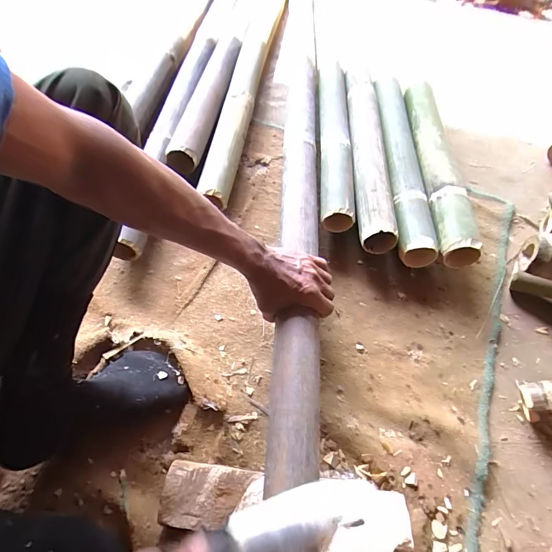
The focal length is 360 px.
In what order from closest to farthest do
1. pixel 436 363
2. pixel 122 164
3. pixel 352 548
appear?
1. pixel 122 164
2. pixel 352 548
3. pixel 436 363

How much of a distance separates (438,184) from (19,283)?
2.206ft

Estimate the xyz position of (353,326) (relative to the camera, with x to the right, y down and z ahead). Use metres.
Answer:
(0.131, 0.086, 0.609)

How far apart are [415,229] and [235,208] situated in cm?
34.6

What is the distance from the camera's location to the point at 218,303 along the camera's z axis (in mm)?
623

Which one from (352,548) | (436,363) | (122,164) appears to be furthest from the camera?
(436,363)

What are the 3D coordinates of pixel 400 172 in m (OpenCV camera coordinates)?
(0.246, -0.205, 0.705)

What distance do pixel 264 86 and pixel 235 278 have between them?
566 millimetres

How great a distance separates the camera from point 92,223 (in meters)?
0.38

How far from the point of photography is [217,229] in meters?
0.44

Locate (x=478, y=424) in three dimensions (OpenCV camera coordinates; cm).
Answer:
(29.8, 21.9, 52.7)

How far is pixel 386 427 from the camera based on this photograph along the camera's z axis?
527mm

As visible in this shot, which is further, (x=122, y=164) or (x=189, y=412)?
(x=189, y=412)

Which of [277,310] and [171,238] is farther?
[277,310]

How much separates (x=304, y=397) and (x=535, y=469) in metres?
0.36

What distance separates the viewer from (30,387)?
17.05 inches

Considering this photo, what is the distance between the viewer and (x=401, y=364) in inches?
22.76

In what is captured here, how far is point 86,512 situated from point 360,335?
1.515 ft

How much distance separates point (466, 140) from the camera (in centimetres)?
83.4

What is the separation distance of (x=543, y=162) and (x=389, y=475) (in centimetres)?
76.7

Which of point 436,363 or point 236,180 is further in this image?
point 236,180

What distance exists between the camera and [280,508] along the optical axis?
1.310ft

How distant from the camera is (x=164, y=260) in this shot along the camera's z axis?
661 millimetres
